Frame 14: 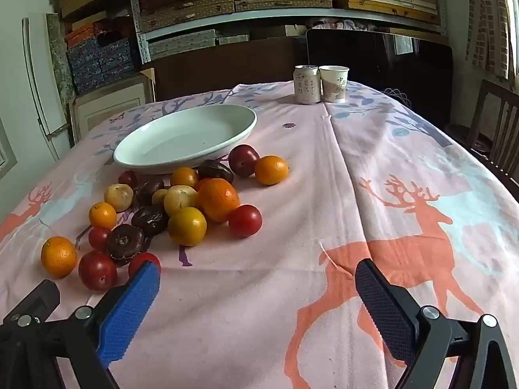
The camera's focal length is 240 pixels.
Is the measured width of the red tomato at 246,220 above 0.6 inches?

yes

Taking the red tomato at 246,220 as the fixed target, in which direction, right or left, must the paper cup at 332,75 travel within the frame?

left

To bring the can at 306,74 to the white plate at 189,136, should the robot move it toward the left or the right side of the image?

left

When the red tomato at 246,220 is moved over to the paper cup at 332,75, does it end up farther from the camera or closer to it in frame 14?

farther

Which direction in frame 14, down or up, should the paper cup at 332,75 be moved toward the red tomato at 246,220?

down

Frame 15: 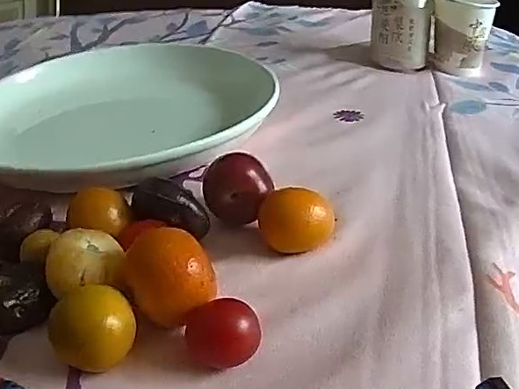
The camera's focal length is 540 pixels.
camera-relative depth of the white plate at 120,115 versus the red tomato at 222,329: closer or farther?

farther

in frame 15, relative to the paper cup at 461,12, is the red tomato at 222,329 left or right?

left

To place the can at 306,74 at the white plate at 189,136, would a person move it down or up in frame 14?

down

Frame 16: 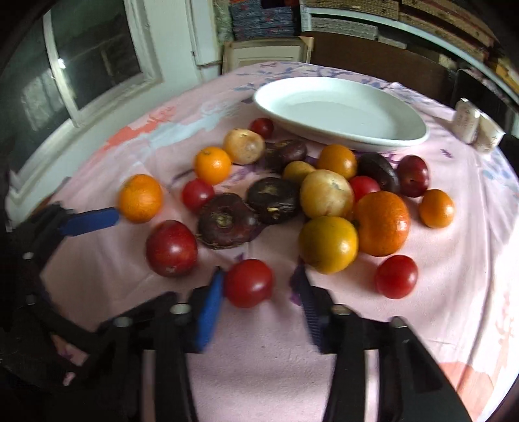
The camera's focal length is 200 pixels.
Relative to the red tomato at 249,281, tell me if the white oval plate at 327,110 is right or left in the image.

right

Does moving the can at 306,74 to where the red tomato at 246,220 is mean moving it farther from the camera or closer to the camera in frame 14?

closer

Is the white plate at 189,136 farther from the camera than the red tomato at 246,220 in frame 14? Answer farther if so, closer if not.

farther

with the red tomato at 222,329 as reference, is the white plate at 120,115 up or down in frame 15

up

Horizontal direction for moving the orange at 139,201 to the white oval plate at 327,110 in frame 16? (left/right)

right

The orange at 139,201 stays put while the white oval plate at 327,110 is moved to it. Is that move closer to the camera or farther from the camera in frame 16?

closer

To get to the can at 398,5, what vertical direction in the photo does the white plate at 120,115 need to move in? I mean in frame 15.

up

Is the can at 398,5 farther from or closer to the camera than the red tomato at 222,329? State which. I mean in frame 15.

farther

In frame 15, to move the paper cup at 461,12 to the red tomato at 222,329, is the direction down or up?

down

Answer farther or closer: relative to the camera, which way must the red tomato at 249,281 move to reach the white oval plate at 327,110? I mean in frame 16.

farther

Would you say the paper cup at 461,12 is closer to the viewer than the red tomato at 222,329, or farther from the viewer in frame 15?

farther

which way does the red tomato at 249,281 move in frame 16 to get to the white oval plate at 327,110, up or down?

up

